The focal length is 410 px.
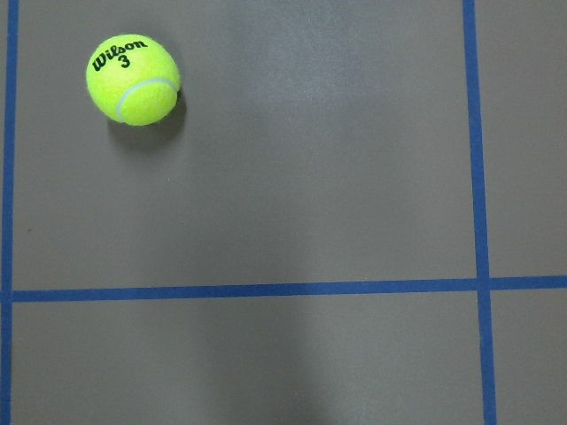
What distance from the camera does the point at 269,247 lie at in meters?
0.338

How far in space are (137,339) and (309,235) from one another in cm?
16.9

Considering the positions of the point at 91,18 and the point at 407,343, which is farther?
the point at 91,18

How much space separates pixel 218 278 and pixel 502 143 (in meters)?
0.256

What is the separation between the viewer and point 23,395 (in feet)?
1.138

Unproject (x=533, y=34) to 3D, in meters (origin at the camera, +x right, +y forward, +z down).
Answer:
(0.203, 0.330, -0.144)

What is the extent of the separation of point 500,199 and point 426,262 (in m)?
0.078

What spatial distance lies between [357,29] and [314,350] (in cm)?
26.7

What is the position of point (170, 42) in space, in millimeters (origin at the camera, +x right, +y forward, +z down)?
(-97, 349, -144)

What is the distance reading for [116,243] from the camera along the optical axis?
34.7 cm

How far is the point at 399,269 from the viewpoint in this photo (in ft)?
1.084

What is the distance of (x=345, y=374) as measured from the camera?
0.330m

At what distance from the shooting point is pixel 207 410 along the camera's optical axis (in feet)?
1.104

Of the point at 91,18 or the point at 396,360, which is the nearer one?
the point at 396,360

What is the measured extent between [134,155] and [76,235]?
0.085m

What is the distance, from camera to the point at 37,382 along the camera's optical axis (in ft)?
1.137

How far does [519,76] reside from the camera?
329mm

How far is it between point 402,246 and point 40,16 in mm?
372

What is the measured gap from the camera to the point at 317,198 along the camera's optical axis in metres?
0.337

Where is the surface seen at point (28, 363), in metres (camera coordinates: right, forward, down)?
(-0.218, 0.348, 0.130)
